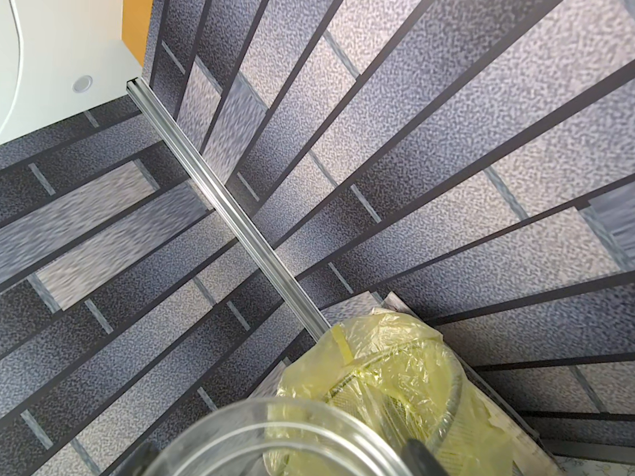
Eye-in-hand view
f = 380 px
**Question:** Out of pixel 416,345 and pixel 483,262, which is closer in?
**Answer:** pixel 416,345

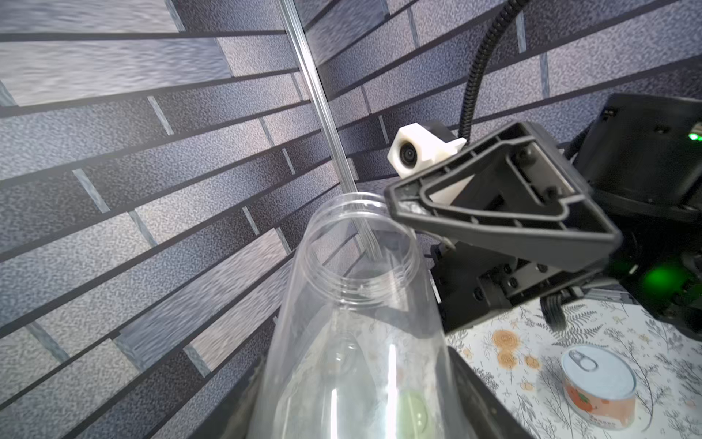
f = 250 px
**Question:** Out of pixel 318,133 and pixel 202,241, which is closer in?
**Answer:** pixel 202,241

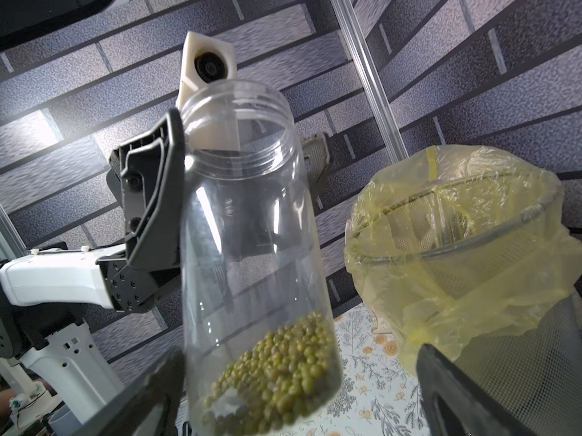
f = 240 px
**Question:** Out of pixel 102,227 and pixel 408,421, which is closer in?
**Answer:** pixel 408,421

